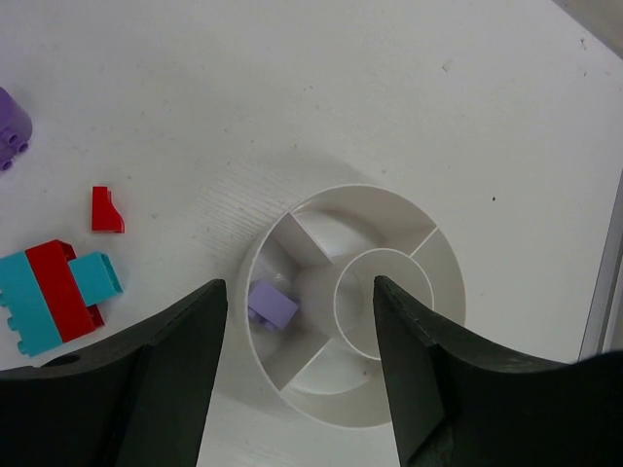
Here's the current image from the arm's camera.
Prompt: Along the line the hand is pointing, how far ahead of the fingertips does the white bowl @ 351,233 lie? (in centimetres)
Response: 13cm.

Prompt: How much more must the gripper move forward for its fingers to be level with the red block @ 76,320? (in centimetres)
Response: 3cm.

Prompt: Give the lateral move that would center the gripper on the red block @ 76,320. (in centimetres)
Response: Left 14cm.

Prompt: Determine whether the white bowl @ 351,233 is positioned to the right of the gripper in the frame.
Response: Yes.

